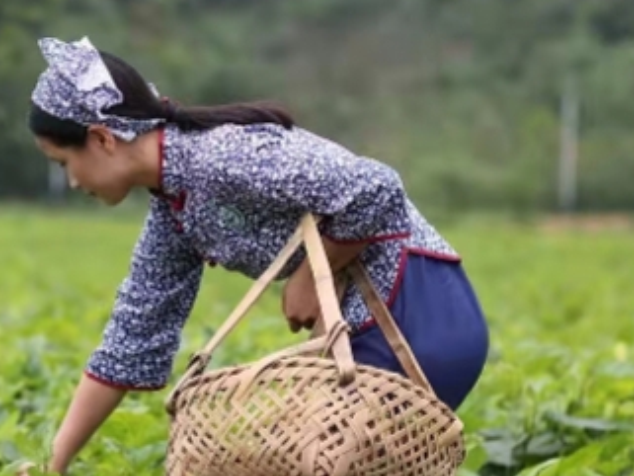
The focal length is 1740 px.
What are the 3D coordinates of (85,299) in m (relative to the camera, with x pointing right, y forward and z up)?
(-1.25, 9.42, -0.33)

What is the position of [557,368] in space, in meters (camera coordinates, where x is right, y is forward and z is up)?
(0.68, 5.08, -0.37)

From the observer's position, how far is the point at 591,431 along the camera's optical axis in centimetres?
429

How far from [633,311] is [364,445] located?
7.04 m

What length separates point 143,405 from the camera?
4.27 meters

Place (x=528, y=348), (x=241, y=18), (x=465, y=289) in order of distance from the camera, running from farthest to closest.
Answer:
(x=241, y=18), (x=528, y=348), (x=465, y=289)

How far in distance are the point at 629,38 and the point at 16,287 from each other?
47131 mm

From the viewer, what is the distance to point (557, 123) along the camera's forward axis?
44915 mm

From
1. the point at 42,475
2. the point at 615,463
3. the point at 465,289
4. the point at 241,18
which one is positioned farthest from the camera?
the point at 241,18

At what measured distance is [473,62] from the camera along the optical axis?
180ft

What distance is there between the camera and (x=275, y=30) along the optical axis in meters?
61.4

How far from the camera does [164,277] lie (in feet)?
11.0

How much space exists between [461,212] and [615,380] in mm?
33836

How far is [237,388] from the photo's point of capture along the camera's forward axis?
285 centimetres

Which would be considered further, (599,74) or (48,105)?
(599,74)

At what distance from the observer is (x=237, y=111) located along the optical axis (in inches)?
123

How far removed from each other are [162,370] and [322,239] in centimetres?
48

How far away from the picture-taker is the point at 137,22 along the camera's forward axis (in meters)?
54.2

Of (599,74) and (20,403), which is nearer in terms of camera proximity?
(20,403)

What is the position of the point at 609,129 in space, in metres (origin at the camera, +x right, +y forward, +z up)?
(7.20, 44.19, 2.70)

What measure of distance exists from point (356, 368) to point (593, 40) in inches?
2069

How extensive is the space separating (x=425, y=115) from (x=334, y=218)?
4646 cm
